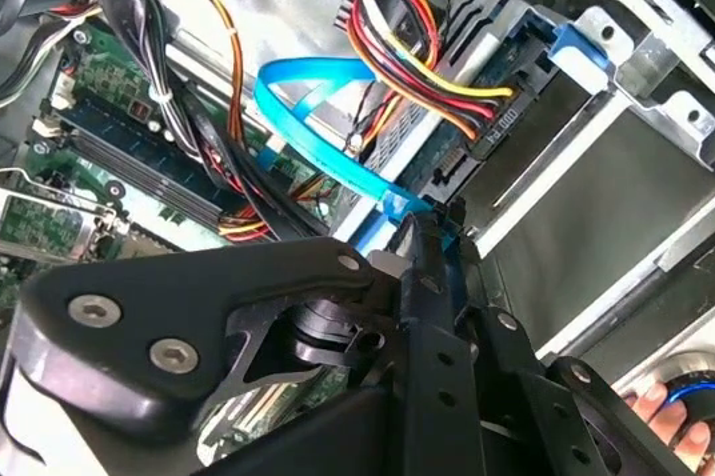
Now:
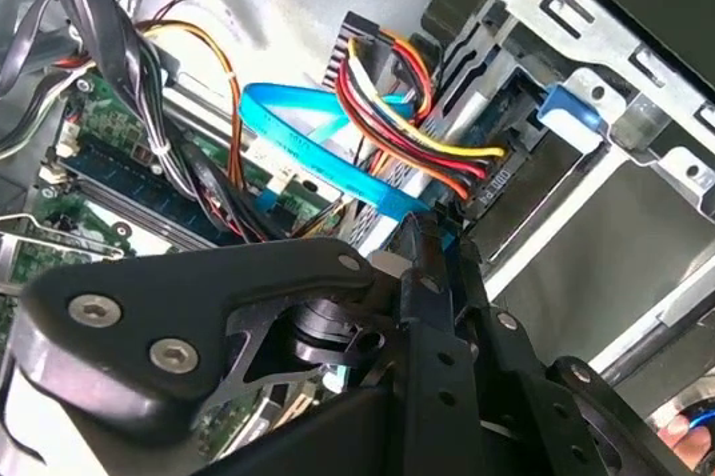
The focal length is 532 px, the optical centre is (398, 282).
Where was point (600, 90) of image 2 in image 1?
[610, 30]
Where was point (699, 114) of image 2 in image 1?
[704, 53]
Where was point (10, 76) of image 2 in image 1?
[10, 14]
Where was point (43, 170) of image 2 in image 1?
[36, 122]
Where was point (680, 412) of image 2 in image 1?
[661, 383]
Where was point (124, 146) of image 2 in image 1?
[120, 101]
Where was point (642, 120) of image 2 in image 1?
[646, 67]
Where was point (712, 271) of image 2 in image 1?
[709, 216]
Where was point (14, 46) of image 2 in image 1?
out of view
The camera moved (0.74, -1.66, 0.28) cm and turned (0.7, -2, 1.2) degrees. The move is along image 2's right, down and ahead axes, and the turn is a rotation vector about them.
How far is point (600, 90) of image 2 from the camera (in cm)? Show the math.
Same point in image 1: (610, 30)
Lens distortion: small
Corrected for the turn = (610, 30) rotated by (-0.7, 2, -1.2) degrees = (625, 30)
Shift in y = 30 - 90 = -60 px
Pixels from centre = 30 - 282 = -252 px
Depth = (focal length * move down - pixels from centre * move ahead) / shift = (532 * (-1.66) - (-252) * 0.28) / (-60) = (-883.12 - (-70.56)) / (-60) = -812.56 / (-60) = 13.5 cm
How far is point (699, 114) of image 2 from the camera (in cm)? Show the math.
Same point in image 1: (704, 53)
Lens distortion: small
Corrected for the turn = (704, 53) rotated by (-0.7, 2, -1.2) degrees = (723, 49)
Shift in y = 49 - 114 = -65 px
Pixels from centre = 49 - 282 = -233 px
Depth = (focal length * move down - pixels from centre * move ahead) / shift = (532 * (-1.66) - (-233) * 0.28) / (-65) = (-883.12 - (-65.24)) / (-65) = -817.88 / (-65) = 12.6 cm
